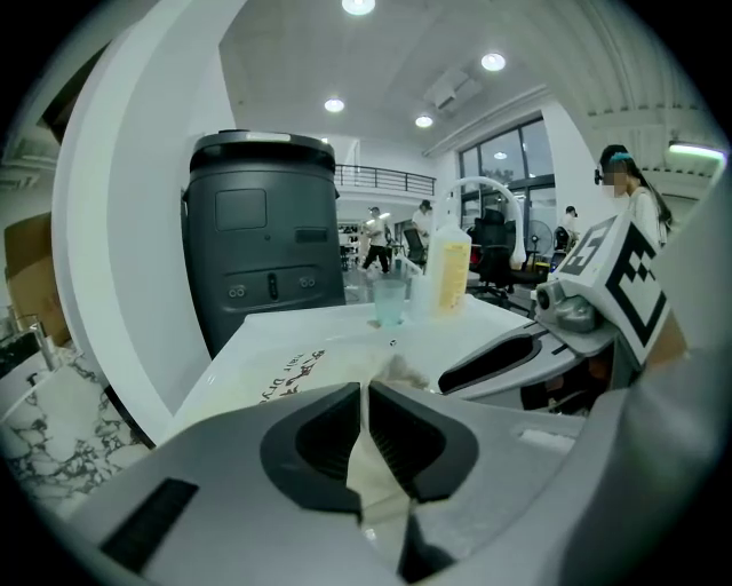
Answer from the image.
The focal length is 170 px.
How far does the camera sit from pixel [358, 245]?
Approximately 218.2in
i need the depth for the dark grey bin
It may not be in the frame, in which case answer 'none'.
Approximately 18.9in
